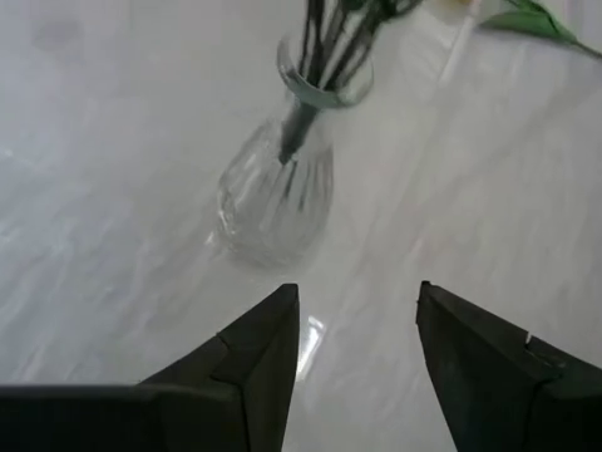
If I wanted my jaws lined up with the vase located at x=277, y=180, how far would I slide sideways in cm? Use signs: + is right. -4.4
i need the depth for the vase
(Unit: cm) 28.9
